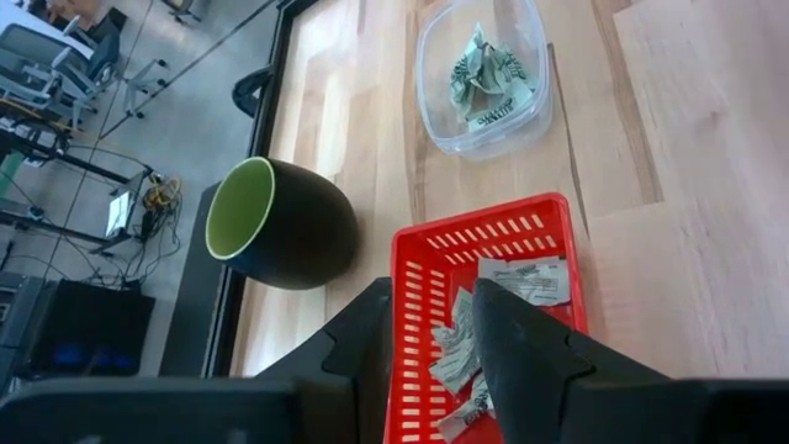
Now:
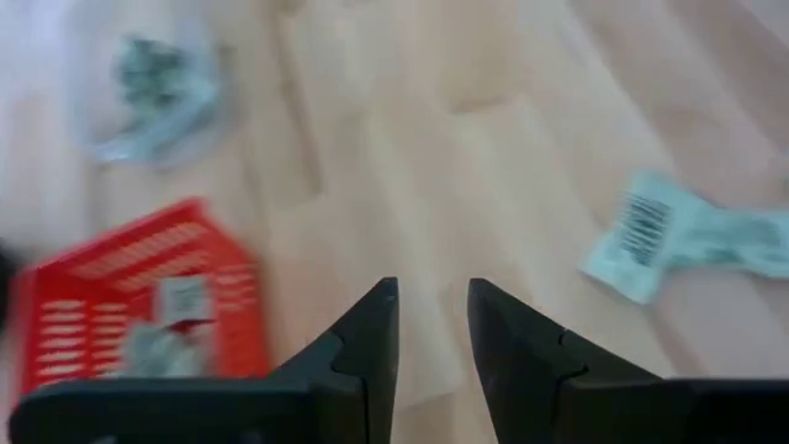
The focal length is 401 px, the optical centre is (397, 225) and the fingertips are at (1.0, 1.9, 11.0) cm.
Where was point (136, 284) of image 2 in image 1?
[464, 258]
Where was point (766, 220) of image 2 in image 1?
out of view
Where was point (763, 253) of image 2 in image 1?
out of view
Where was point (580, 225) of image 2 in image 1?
out of view
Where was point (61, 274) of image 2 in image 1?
[416, 241]
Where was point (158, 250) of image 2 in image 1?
[501, 233]
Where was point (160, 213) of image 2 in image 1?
[523, 203]
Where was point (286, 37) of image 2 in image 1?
[613, 33]
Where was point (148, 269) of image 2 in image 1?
[481, 248]
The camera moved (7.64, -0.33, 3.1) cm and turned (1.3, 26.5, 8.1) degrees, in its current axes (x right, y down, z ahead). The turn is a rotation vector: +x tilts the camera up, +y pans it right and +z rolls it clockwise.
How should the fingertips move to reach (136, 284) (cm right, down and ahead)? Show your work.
In image 1: (464, 258)
Lens distortion: small
With the camera's turn undone = (464, 258) rotated by (-1.3, -26.5, -8.1) degrees = (280, 272)
Shift in x = 280 - 136 = 144 px
Pixels from centre = 280 - 397 = -117 px
Depth = (focal length · move right - pixels from centre · move ahead) / shift = (401 · 7.64 - (-117) · 3.1) / 144 = (3063.64 - (-362.7)) / 144 = 3426.34 / 144 = 23.8 cm
Right of the camera ≈ -15.7 cm
Down from the camera ≈ 3.5 cm
Offset = (right, down, depth) - fingertips = (-15.7, 3.5, 23.8) - (1.0, 1.9, 11.0) = (-16.7, 1.6, 12.8) cm
Between the fingers? no
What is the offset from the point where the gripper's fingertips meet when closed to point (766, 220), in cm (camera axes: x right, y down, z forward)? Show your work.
In image 1: out of view, so can't triangulate
Depth ≈ 17.2 cm
Right of the camera ≈ 16.0 cm
Down from the camera ≈ -0.3 cm
Offset = (right, down, depth) - fingertips = (16.0, -0.3, 17.2) - (1.0, 1.9, 11.0) = (15.0, -2.2, 6.2) cm
Between the fingers? no
